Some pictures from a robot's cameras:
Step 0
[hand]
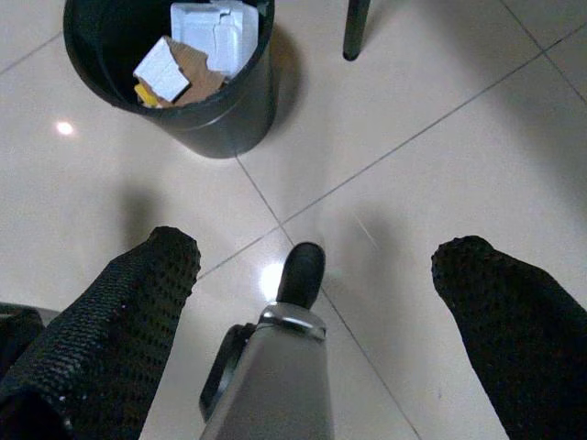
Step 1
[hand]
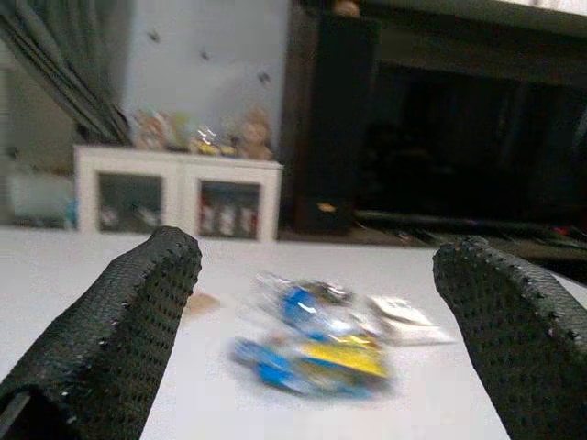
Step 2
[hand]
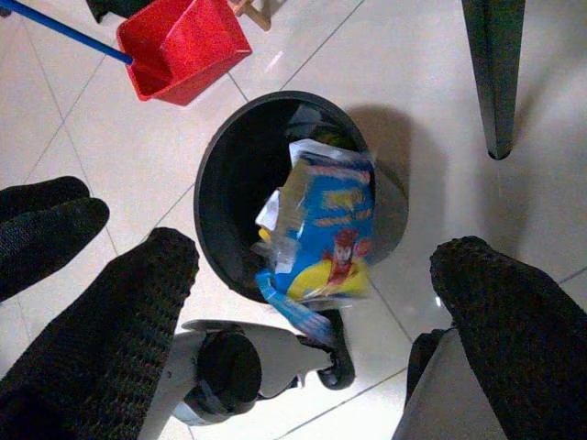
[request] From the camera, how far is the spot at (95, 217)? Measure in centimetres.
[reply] Around 17.0 cm.
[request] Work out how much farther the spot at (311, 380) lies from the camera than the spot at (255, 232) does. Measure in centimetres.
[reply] Depth difference is 9.5 cm.
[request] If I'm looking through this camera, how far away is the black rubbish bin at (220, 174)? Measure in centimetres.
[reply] That's 52.5 cm.
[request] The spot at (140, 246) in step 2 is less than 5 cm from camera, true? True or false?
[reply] false
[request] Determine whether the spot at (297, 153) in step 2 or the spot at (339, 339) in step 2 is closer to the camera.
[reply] The spot at (297, 153) in step 2 is closest.
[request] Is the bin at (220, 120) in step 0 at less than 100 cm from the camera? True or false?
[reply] true
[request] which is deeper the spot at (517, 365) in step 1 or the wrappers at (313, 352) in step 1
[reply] Farther: the wrappers at (313, 352) in step 1
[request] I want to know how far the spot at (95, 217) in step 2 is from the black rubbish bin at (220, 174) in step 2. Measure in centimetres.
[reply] Straight line: 36.0 cm.
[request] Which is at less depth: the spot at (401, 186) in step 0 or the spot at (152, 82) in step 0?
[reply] Looks like the spot at (152, 82) in step 0.
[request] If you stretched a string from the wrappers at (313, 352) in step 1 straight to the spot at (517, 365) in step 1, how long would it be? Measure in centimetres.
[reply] Somewhere around 34.2 cm.
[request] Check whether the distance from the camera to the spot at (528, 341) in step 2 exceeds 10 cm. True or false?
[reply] false
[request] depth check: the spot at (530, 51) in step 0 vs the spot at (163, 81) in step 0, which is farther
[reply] The spot at (530, 51) in step 0 is deeper.
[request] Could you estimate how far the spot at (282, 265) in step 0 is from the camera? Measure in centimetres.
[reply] Roughly 64.8 cm from the viewpoint.
